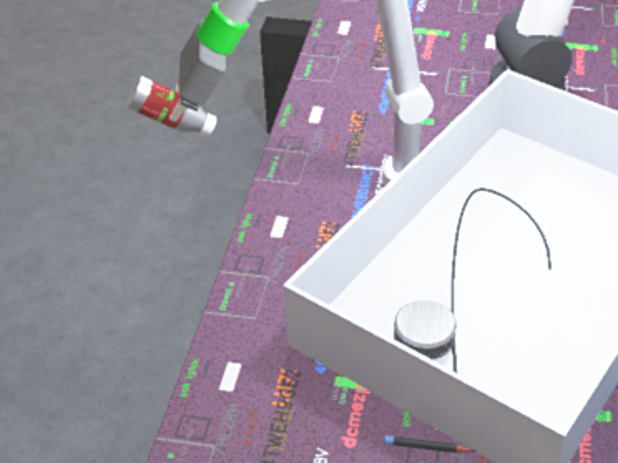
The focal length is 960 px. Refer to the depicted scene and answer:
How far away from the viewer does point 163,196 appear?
2905 millimetres

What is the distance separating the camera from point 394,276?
1412 mm

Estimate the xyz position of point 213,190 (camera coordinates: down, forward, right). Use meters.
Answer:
(-0.125, 2.920, -0.283)

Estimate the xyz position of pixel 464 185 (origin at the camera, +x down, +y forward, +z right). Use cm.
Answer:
(-7.6, 155.4, 25.4)

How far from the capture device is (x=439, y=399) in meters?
1.18

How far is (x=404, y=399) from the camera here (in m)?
1.23

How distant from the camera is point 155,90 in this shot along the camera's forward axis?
130.1 centimetres

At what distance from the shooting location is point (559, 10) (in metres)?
1.58

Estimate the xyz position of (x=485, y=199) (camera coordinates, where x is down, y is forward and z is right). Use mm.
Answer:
(-51, 1526, 284)

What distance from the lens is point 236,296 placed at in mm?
1398

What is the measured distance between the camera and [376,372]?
123.2cm

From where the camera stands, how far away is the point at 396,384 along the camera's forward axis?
47.98 inches
